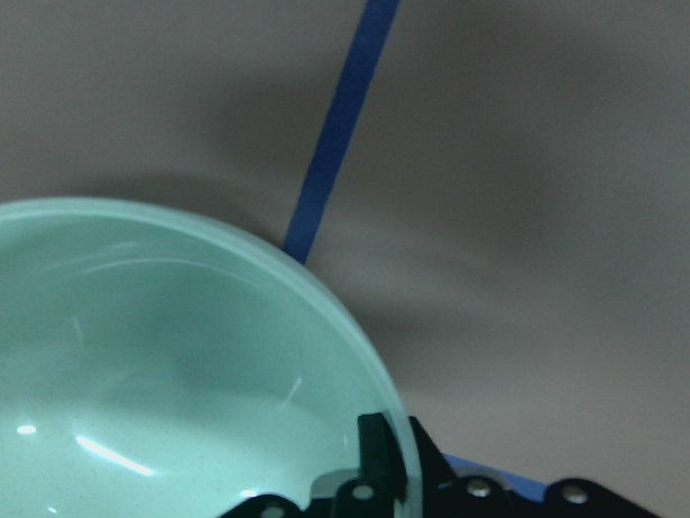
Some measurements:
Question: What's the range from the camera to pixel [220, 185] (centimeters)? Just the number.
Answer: 17.5

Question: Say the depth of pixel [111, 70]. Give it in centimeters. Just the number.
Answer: 16.4

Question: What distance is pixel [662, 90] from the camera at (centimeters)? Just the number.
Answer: 17.4

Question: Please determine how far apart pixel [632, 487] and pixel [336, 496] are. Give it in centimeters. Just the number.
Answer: 16.0

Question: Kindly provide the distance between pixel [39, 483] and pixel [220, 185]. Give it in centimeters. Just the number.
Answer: 11.7

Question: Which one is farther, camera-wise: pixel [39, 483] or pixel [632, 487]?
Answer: pixel [632, 487]

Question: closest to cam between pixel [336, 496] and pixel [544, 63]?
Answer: pixel [336, 496]

